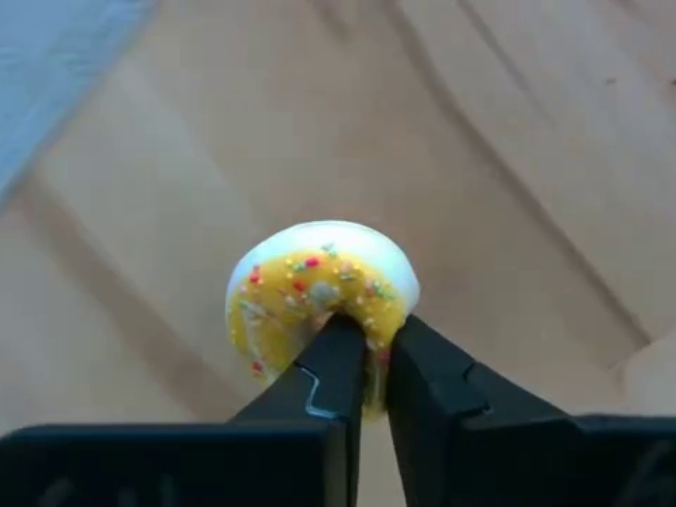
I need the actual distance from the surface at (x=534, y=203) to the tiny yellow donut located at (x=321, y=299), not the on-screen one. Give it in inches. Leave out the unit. 2.3
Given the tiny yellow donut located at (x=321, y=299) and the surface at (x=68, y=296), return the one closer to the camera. tiny yellow donut located at (x=321, y=299)
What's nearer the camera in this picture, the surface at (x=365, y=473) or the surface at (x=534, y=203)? surface at (x=534, y=203)
